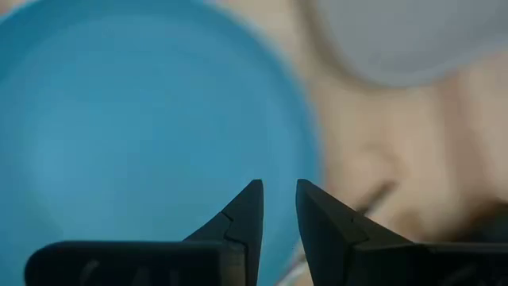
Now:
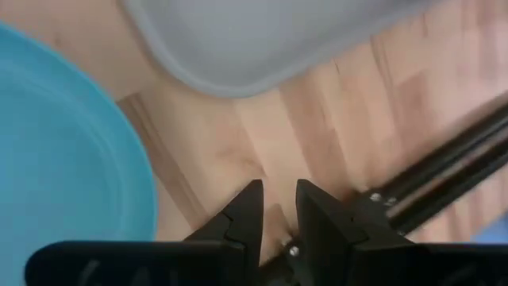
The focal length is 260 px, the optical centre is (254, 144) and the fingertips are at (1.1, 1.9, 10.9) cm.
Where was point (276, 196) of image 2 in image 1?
[414, 200]
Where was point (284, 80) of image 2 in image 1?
[438, 74]
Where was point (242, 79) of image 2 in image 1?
[401, 71]
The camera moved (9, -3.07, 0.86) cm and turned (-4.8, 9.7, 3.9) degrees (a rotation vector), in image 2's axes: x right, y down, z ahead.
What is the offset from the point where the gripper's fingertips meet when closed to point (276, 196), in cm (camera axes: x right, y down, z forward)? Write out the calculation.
Match in image 1: (414, 200)
Lens distortion: small
Corrected for the turn = (414, 200) rotated by (4.8, -9.7, -3.9) degrees = (359, 165)
Disparity in x = 359 - 276 = 83 px
Pixels from centre = 359 - 254 = 105 px
Depth = (focal length × move right - pixels from centre × move ahead) / disparity = (260 × 9 - 105 × 0.86) / 83 = (2340 - 90.3) / 83 = 2249.7 / 83 = 27.1 cm
Right of the camera = (x - centre x) × depth / focal length = (276 - 254) × 27.1 / 260 = 2.3 cm
Down from the camera = (y - centre y) × depth / focal length = (196 - 144) × 27.1 / 260 = 5.4 cm
From the fingertips = (right, down, depth) - fingertips = (2.3, 5.4, 27.1) - (1.1, 1.9, 10.9) = (1.2, 3.5, 16.2) cm
Would closing now pinch that exact spot? no
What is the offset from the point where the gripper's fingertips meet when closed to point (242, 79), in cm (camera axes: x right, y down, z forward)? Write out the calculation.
Match in image 1: (401, 71)
Lens distortion: small
Corrected for the turn = (401, 71) rotated by (4.8, -9.7, -3.9) degrees = (345, 45)
Disparity in x = 345 - 242 = 103 px
Pixels from centre = 345 - 254 = 91 px
Depth = (focal length × move right - pixels from centre × move ahead) / disparity = (260 × 9 - 91 × 0.86) / 103 = (2340 - 78.26) / 103 = 2261.74 / 103 = 22.0 cm
Right of the camera = (x - centre x) × depth / focal length = (242 - 254) × 22.0 / 260 = -1.0 cm
Down from the camera = (y - centre y) × depth / focal length = (79 - 144) × 22.0 / 260 = -5.5 cm
From the fingertips = (right, down, depth) - fingertips = (-1.0, -5.5, 22.0) - (1.1, 1.9, 10.9) = (-2.1, -7.4, 11.1) cm
Would closing now pinch that exact spot? no
